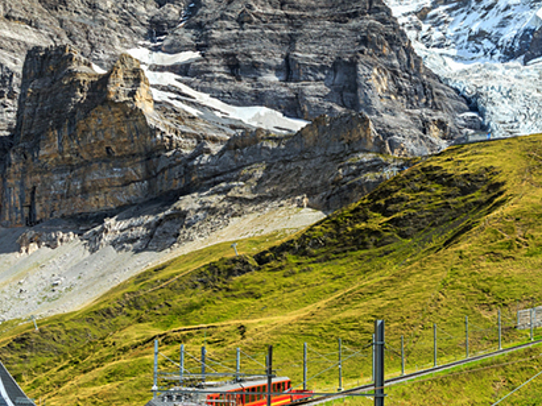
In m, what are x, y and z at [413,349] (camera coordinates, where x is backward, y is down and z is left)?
(-61.21, 12.23, -11.85)

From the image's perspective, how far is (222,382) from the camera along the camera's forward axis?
47797mm

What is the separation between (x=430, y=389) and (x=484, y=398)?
353 cm

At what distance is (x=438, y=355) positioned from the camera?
195 feet

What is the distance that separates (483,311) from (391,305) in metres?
10.1

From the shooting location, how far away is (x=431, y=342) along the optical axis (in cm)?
6129

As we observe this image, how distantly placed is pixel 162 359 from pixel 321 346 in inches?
757

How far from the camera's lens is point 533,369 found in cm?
4822

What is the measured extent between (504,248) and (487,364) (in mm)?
28631

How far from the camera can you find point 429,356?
59.3 m

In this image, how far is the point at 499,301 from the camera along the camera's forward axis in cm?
6514

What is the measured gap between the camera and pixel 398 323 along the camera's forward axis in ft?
217

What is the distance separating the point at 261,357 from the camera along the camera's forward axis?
6911 centimetres

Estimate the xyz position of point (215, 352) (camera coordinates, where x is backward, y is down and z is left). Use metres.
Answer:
(-76.41, 15.28, 5.56)

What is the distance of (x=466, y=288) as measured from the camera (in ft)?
228

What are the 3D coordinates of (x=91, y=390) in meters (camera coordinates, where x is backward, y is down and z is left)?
(-75.48, 18.79, 17.74)
